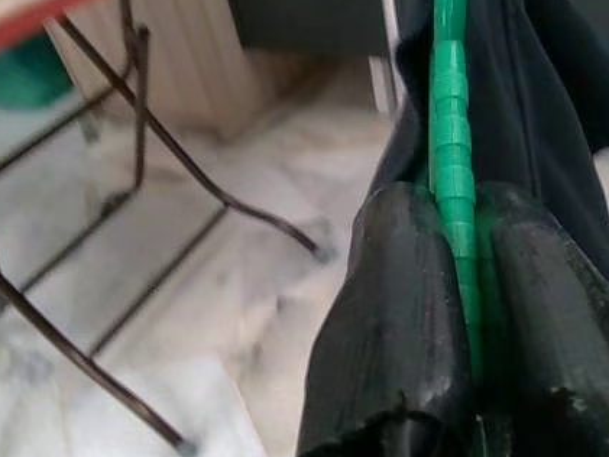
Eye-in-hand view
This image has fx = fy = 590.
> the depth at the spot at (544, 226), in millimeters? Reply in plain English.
The z-distance from the camera to the spot at (544, 226) is 74 millimeters.
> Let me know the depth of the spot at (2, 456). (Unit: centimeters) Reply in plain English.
The range from the camera to the spot at (2, 456) is 106.3 centimeters.
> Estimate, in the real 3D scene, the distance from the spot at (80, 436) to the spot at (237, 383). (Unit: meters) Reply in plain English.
As the crow flies, the spot at (80, 436) to the spot at (237, 383) is 0.284 meters.
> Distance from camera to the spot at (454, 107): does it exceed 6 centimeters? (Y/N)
Y.
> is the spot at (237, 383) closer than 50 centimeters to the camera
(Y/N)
N.
